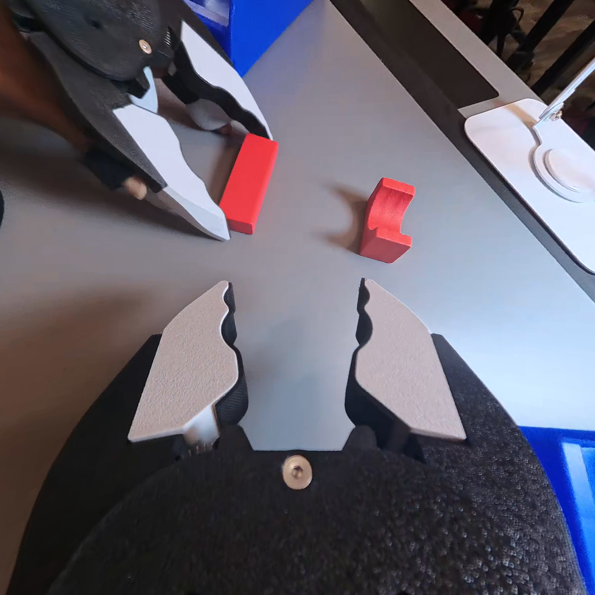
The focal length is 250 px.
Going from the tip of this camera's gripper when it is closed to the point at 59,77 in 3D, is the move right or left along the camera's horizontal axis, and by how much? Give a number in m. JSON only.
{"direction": "left", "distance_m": 0.108}

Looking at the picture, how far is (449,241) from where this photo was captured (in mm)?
236

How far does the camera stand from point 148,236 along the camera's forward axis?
189 millimetres

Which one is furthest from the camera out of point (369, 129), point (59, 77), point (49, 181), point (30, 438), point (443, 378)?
point (369, 129)

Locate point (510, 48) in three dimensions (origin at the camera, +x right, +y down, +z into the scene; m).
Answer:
(1.385, -1.618, 1.622)

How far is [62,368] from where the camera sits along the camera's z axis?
0.499 ft

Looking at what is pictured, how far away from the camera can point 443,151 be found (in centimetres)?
27.7

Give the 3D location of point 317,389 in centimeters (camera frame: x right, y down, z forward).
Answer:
(1.4, 6.4, 17.3)

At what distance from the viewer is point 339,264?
0.208m

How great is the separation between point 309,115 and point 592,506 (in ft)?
1.157

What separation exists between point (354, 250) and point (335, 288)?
0.041 meters

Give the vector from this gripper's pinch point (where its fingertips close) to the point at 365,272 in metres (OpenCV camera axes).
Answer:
(0.058, -0.012, 0.066)

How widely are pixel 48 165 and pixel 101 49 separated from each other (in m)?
0.122

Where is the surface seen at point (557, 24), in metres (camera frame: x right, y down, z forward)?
(2.271, -2.385, 2.185)

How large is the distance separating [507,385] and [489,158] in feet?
0.802

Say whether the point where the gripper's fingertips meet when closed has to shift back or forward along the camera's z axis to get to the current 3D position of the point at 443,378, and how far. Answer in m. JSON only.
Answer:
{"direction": "back", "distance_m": 0.071}

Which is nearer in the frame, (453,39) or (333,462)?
(333,462)

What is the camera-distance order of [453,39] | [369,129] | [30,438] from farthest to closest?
[453,39]
[369,129]
[30,438]

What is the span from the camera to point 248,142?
0.704 ft

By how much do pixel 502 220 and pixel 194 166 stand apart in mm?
304

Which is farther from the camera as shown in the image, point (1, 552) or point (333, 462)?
point (1, 552)

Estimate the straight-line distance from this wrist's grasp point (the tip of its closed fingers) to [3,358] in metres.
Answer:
0.180

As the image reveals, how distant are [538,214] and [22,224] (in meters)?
0.457

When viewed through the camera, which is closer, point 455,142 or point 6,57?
point 6,57

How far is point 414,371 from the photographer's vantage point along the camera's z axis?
0.248 ft

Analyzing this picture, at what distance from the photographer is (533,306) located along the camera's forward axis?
0.227 metres

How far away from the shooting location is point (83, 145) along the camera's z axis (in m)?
0.142
